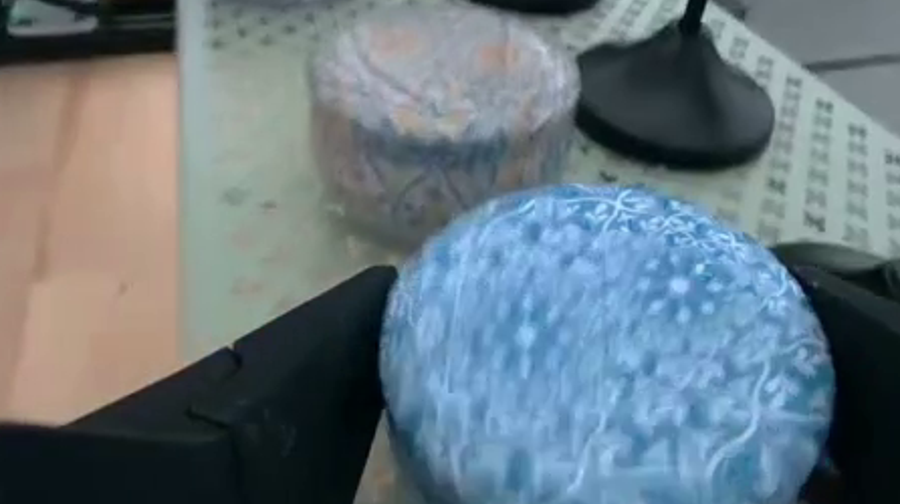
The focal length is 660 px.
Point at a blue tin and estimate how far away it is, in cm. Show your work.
Location: (612, 347)
Edge pixels: (380, 360), (832, 360)
Span in the image = 832 − 380 = 452 px
Real span ≈ 5.9 cm
Distance = focal length × real span / span in the image = 660 × 5.9 / 452 = 8.6 cm
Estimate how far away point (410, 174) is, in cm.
13.1
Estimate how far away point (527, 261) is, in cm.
9.0
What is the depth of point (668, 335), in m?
0.082
